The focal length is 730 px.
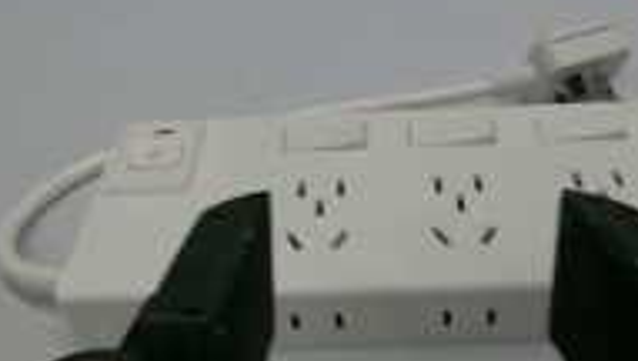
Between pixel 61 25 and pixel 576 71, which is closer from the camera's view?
pixel 576 71

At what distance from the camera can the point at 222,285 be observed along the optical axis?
0.079 m

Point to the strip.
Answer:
(432, 228)

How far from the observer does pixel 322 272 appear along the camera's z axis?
0.208 m

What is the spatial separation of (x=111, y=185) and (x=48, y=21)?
19.6 cm

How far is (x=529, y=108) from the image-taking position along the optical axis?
0.838 feet

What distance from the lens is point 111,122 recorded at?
321mm

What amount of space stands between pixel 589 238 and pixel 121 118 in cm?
26.3

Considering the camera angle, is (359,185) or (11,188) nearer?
(359,185)

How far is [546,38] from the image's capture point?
271 millimetres

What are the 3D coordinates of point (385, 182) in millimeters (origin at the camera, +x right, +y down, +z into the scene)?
(22, 1, 234)

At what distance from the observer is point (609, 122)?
24.4 cm

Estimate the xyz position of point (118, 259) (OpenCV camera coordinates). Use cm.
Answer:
(-6.0, 2.4, 22.0)

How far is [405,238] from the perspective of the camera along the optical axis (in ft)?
0.703

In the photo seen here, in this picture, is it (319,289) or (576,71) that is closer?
(319,289)

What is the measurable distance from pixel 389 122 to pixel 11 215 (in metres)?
0.141

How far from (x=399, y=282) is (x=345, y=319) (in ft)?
0.065

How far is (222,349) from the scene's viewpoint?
7.3cm
